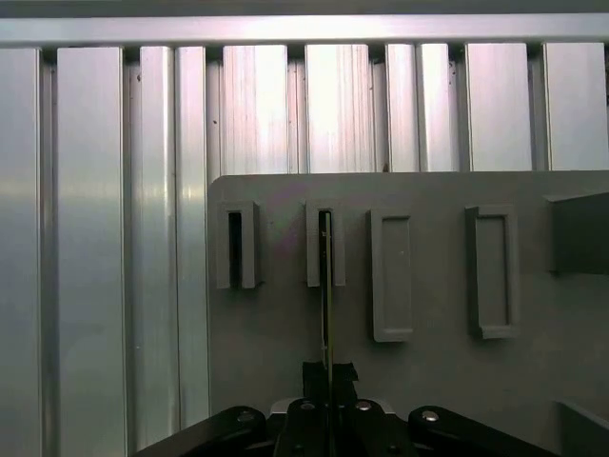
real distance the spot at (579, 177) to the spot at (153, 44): 8.5in
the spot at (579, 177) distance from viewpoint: 7.0in
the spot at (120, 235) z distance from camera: 7.0in
